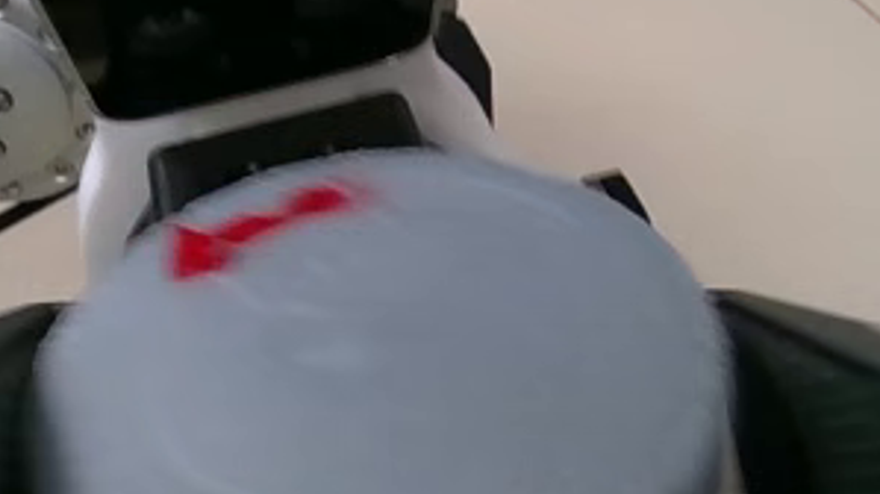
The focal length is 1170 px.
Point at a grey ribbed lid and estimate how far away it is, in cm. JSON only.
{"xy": [384, 471], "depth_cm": 7.4}
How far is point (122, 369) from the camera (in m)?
0.084
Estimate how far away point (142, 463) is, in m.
0.078
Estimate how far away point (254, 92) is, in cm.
13.0
